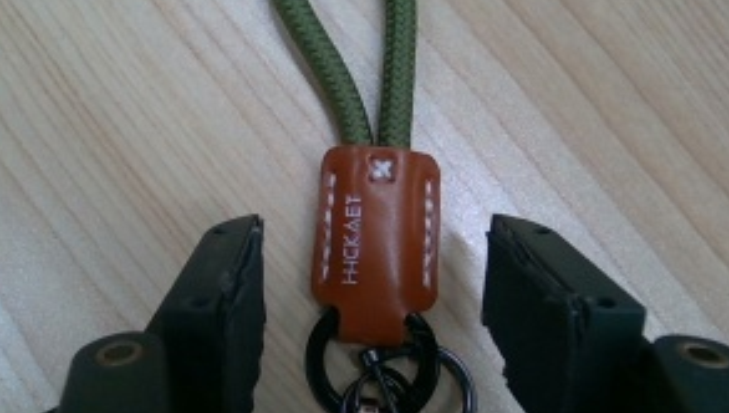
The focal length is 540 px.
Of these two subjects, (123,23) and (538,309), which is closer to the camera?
(538,309)

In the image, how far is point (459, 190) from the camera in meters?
0.12

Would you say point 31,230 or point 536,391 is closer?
point 536,391

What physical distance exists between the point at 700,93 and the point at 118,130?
133 millimetres

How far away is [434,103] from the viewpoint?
125mm

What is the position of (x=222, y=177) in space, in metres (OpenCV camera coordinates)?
(-0.032, -0.006, 0.119)

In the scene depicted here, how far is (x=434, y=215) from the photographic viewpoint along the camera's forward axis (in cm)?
11.2

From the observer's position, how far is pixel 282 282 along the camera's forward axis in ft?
0.38

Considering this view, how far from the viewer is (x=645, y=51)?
13.0 centimetres

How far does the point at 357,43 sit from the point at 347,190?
0.123ft

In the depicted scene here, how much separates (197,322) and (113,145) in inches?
2.68

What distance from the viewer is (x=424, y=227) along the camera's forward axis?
0.11 metres

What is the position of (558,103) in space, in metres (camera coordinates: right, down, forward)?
(0.044, -0.023, 0.127)

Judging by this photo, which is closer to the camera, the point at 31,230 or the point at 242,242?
the point at 242,242

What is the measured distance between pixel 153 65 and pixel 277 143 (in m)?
0.03

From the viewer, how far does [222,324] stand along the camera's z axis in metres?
0.07

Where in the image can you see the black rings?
(389,381)

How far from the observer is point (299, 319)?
0.12 m
